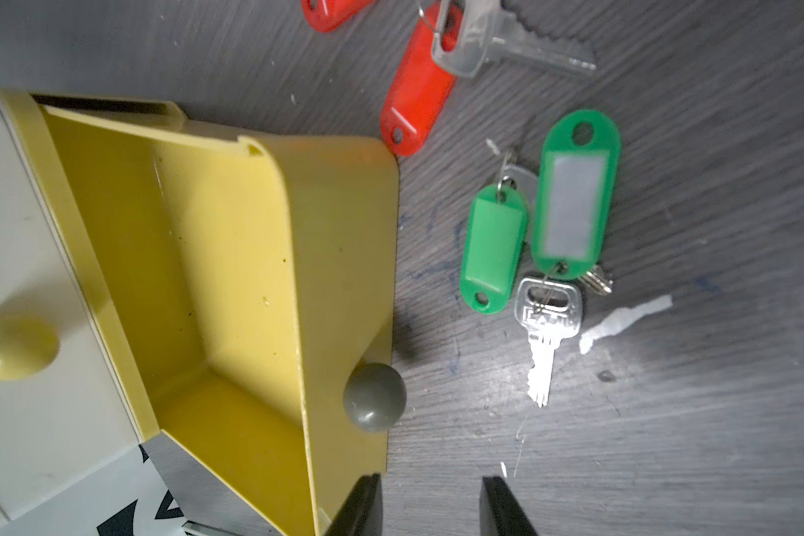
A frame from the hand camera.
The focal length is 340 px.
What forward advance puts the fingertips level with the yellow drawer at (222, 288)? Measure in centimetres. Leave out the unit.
16.1

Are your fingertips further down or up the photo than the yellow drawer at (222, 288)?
down

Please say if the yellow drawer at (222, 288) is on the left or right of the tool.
left

